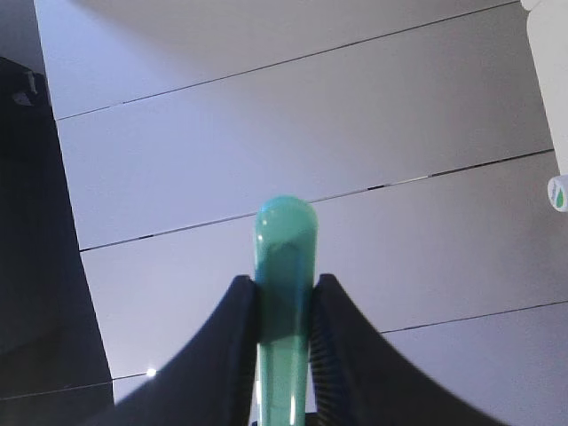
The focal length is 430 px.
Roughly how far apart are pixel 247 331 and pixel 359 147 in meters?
1.080

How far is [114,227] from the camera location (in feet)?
4.137

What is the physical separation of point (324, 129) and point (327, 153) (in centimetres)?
6.6

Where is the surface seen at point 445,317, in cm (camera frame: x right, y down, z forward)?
(40.2, 30.5, 110.4)

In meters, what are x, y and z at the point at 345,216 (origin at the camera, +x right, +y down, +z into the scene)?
(0.159, 0.055, 1.145)

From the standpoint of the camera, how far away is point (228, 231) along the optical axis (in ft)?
3.924

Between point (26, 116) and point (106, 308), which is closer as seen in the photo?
point (106, 308)

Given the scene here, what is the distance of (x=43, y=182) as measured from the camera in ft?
9.317

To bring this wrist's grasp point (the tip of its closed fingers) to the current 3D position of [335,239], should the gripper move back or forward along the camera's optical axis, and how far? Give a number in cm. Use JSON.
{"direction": "forward", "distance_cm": 102.7}

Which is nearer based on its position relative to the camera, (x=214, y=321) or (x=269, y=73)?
(x=214, y=321)

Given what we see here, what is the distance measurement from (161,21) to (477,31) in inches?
32.86

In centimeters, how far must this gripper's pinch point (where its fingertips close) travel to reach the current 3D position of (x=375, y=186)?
104.0

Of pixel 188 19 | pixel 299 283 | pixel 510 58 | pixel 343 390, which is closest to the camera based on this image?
pixel 343 390

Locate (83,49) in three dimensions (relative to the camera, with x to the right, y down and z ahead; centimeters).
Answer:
(-58.2, -42.5, 127.0)

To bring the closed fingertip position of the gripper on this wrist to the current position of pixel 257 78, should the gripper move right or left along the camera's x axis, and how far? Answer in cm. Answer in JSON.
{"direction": "left", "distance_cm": 7.3}

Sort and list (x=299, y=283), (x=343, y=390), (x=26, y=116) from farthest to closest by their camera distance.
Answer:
(x=26, y=116) → (x=299, y=283) → (x=343, y=390)

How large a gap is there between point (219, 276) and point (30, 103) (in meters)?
2.674

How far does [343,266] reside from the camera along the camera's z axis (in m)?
1.144

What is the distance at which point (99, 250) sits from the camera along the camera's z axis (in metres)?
1.265

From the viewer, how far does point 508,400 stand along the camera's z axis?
108.2cm

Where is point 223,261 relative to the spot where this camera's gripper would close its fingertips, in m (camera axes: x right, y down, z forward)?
(-0.169, 0.154, 1.077)

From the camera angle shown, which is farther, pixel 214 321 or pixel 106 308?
pixel 106 308

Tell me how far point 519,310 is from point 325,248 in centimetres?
49.4

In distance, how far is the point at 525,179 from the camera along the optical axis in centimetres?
107.6

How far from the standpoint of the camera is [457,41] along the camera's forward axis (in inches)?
43.09

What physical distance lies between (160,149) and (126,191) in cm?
15.7

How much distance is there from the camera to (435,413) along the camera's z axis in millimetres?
61
